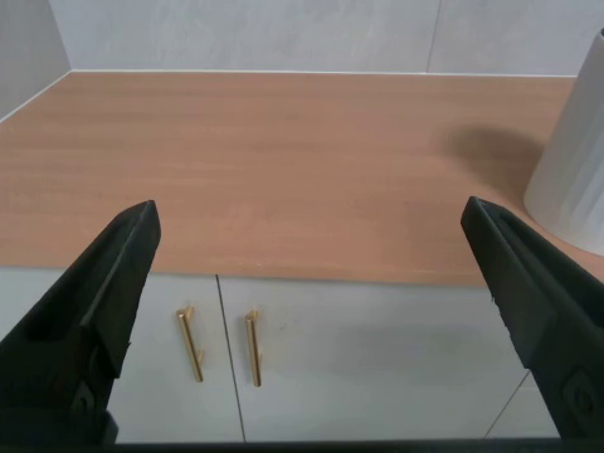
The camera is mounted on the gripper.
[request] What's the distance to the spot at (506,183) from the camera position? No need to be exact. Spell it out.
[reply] fifty-five centimetres
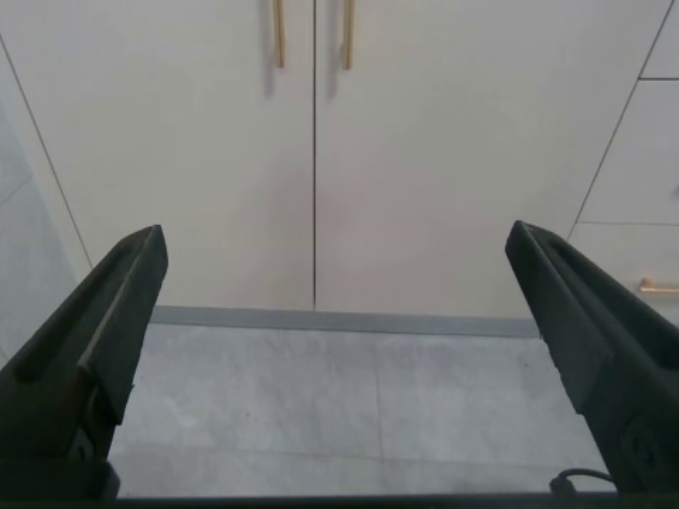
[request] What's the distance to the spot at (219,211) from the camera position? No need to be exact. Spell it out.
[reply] seventy-five centimetres
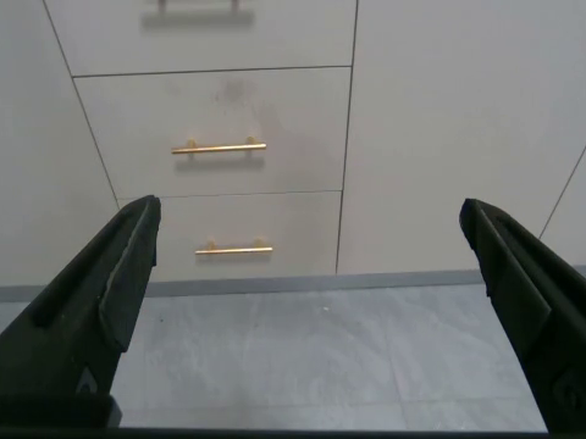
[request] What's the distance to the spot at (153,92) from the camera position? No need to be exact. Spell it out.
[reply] fifty-nine centimetres
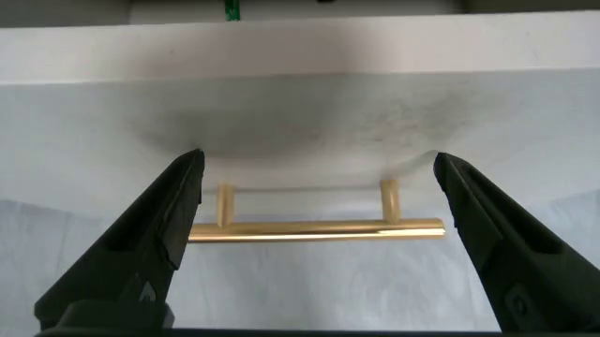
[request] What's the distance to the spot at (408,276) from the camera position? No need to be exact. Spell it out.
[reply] sixty-two centimetres
